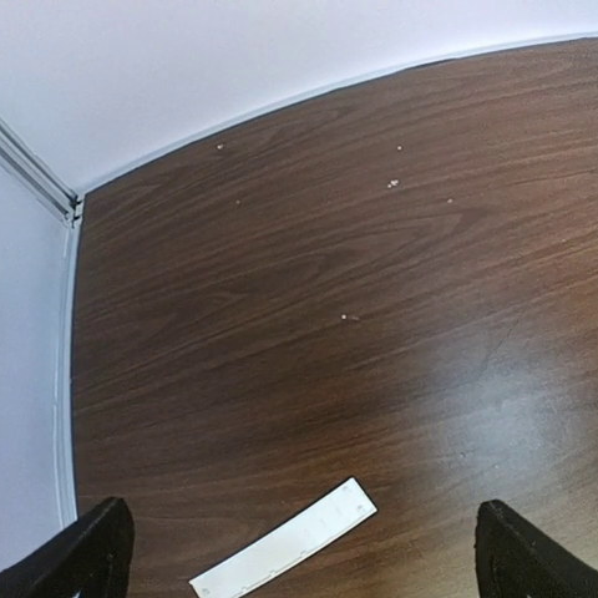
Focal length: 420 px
Measured left/right from the fingertips, the thin white plastic strip at (344, 507) sits 3 cm to the right.
The thin white plastic strip at (344, 507) lies ahead of the gripper tips, along the gripper axis, by 12 cm.
